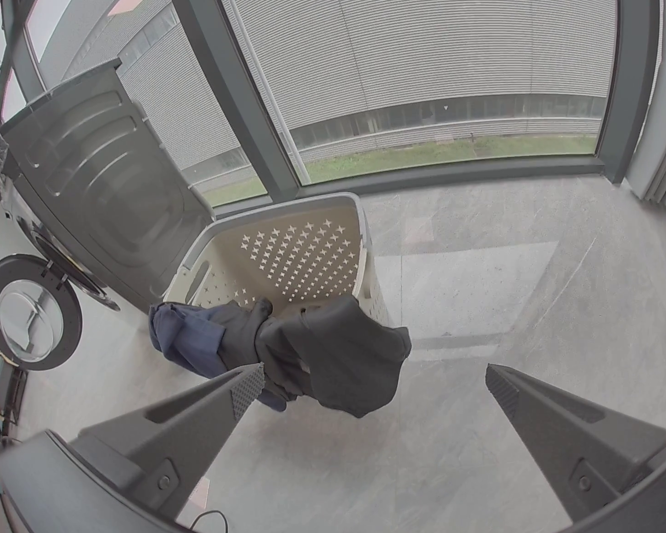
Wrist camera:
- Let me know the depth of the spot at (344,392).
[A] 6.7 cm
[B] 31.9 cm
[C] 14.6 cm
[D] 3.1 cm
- B
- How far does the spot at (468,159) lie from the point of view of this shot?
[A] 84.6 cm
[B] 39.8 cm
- A
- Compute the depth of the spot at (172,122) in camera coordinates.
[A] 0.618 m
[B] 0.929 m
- B
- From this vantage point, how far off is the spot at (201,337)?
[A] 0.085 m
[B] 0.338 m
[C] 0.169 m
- B
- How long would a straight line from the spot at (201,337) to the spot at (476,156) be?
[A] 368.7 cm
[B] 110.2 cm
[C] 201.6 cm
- B
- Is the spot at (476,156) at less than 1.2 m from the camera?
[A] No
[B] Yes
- B
